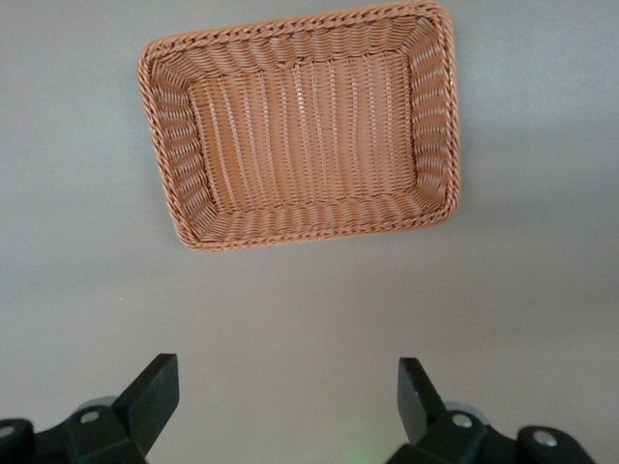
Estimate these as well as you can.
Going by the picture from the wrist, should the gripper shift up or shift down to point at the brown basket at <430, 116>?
up

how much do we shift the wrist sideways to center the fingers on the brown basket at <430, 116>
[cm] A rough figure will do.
15 cm right

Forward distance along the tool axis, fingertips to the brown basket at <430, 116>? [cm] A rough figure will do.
30 cm

